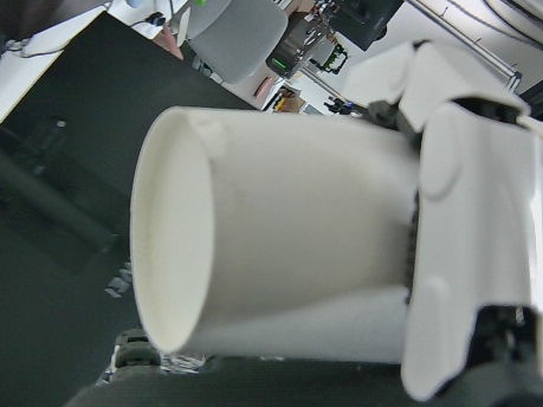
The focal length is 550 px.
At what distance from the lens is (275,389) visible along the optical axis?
10.4cm

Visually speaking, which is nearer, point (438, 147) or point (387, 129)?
point (438, 147)

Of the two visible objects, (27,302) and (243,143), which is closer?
(243,143)

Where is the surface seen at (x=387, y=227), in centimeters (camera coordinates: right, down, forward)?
(2.4, 0.5, 11.4)

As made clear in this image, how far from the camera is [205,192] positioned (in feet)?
0.365

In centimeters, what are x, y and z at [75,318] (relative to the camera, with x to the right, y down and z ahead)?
(-24.7, 14.5, 68.6)

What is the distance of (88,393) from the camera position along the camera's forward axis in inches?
3.93

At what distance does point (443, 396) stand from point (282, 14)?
2257 mm

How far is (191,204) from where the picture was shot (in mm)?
119

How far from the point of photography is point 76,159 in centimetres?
73.0

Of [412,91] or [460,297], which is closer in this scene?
[460,297]

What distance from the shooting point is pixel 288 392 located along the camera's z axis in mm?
104

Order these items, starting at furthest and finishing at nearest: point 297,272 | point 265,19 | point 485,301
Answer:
point 265,19, point 297,272, point 485,301

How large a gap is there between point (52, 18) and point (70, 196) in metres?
0.249

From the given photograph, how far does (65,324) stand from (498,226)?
682mm

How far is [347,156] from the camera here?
0.118 m

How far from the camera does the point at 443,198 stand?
0.093 m

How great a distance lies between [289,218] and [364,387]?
0.036 metres

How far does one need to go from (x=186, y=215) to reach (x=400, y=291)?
0.048 m

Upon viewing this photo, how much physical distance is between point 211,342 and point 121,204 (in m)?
0.630

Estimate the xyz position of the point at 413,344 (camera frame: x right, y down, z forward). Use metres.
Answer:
(0.024, 0.024, 0.094)

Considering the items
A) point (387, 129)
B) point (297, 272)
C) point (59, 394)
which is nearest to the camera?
point (297, 272)

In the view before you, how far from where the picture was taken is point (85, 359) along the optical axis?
679 mm
